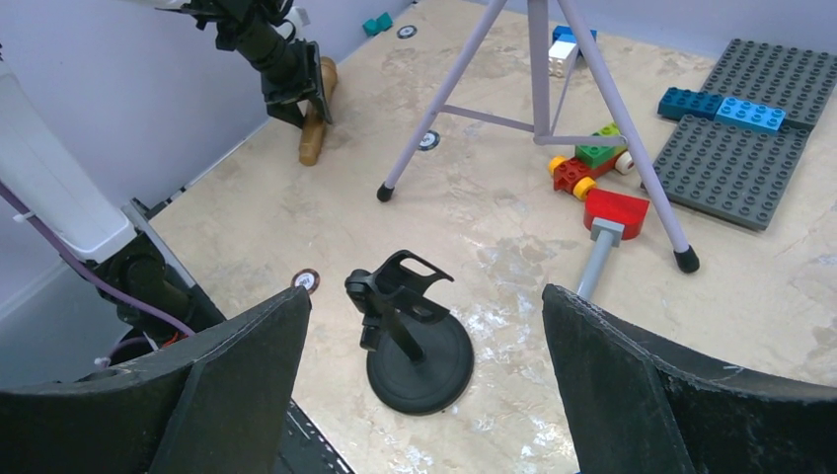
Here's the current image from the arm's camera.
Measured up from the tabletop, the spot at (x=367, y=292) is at 18.0 cm.
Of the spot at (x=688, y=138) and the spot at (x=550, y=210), the spot at (x=688, y=138) is higher.
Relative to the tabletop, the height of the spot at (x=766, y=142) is 1.9 cm.
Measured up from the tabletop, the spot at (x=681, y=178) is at 2.5 cm.
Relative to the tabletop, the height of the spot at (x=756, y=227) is 1.7 cm.
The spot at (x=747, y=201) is 2.4 cm above the tabletop.
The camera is 43.6 cm above the tabletop.
